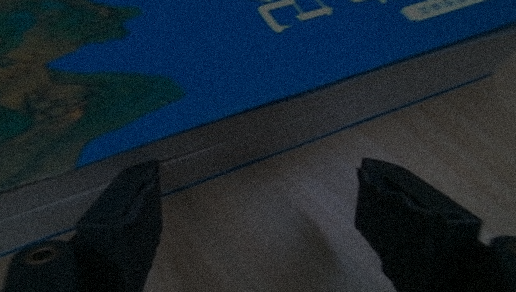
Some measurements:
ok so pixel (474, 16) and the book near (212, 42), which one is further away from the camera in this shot Pixel (474, 16)
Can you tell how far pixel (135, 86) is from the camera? 9.6 centimetres
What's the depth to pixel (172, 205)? 11.8 centimetres
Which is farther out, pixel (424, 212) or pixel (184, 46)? Pixel (184, 46)
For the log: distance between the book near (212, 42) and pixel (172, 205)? 5.7 centimetres
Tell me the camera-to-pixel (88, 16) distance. 10.7 centimetres
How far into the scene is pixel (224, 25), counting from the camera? 11.2 centimetres
